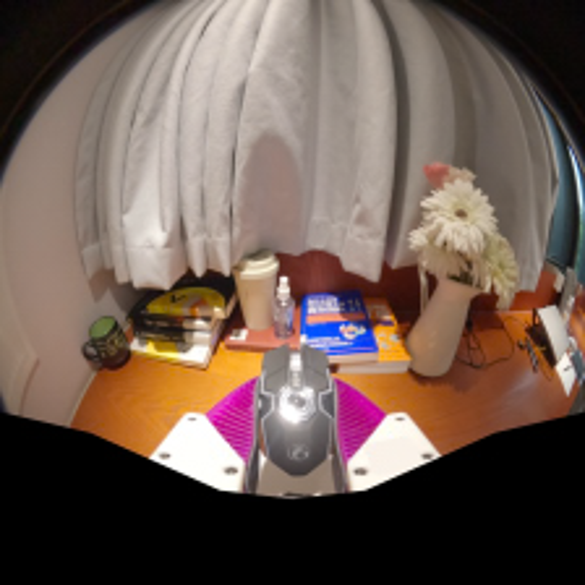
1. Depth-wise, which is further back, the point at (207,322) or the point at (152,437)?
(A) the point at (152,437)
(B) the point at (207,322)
(B)
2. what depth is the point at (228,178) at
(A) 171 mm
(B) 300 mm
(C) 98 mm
(B)
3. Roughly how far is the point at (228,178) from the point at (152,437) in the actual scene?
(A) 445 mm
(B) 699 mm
(A)
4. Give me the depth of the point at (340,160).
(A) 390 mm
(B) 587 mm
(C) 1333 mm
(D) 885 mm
(A)
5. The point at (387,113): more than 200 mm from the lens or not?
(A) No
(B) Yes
(B)
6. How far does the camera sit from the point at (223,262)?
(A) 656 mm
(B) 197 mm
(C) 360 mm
(C)
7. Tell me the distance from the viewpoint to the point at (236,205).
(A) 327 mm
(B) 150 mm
(A)
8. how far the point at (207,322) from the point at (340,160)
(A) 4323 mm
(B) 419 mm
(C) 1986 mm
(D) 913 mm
(B)
